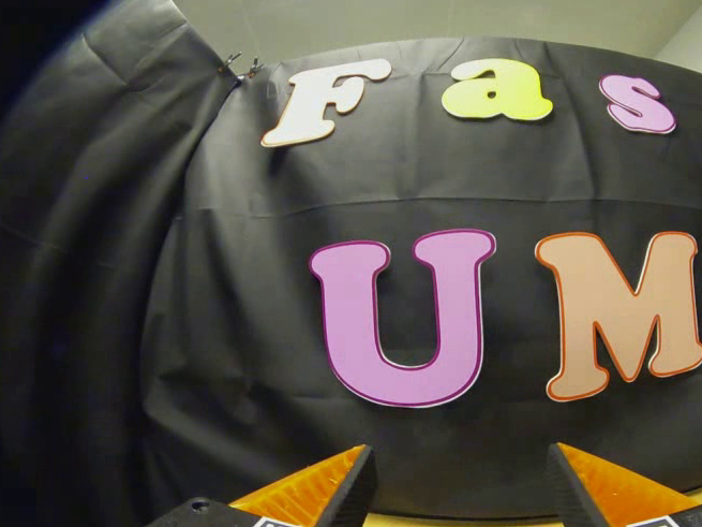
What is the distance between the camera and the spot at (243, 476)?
That's 0.596 m.

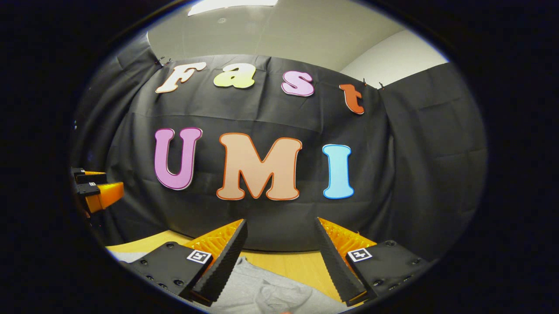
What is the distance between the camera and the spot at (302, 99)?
That's 0.750 m.

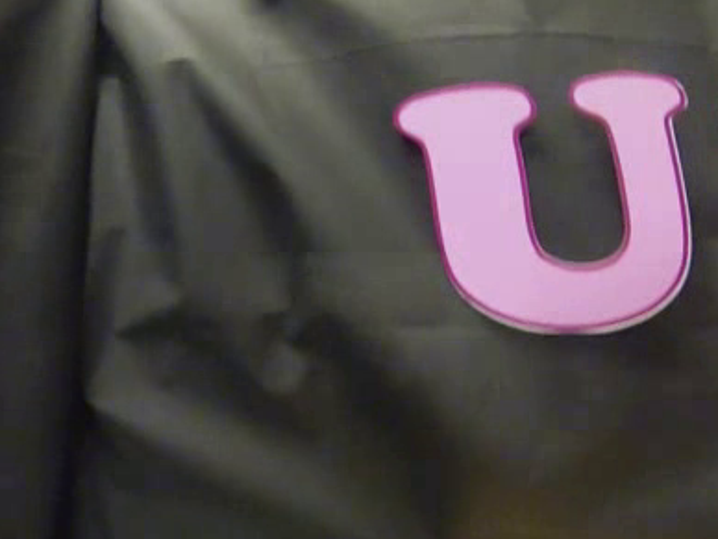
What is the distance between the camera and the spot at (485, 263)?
That's 0.679 m.

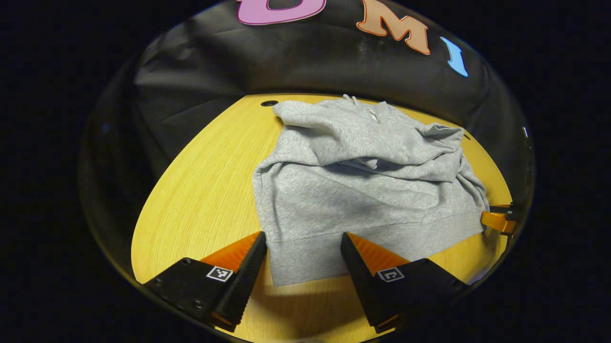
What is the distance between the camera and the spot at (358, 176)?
That's 0.199 m.

